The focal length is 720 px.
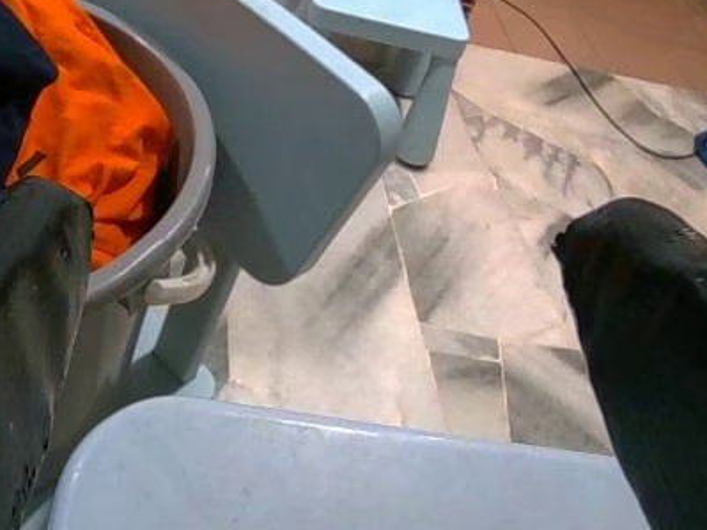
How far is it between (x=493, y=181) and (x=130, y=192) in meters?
1.19

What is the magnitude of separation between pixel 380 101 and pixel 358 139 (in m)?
0.03

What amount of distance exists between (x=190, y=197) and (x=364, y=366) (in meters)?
0.76

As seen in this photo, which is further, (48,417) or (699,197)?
(699,197)

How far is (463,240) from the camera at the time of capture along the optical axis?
141.8 cm

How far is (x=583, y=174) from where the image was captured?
1.68 m

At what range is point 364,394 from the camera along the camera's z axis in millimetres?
1122

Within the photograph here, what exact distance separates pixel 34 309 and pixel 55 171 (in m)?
0.37

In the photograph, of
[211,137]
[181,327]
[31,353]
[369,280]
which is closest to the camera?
[31,353]

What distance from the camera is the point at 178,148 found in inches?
19.76

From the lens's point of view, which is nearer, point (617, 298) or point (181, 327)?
point (617, 298)

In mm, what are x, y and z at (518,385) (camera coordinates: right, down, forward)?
(261, 191, 1232)

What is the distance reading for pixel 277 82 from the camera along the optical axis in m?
0.48

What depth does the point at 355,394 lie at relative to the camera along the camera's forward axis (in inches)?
43.95

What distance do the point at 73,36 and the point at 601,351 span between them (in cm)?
45.1

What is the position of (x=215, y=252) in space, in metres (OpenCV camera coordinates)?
(-0.114, -0.010, 0.592)

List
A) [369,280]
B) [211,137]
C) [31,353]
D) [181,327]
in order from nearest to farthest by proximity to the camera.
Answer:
[31,353] → [211,137] → [181,327] → [369,280]

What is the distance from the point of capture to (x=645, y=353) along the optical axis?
0.09 meters

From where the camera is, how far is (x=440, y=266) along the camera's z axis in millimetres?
1353

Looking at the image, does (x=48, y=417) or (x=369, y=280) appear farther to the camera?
(x=369, y=280)

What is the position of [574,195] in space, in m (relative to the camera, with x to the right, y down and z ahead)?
(0.471, -0.152, 1.619)

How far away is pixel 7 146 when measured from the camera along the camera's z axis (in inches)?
15.12

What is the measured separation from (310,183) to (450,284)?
861 millimetres
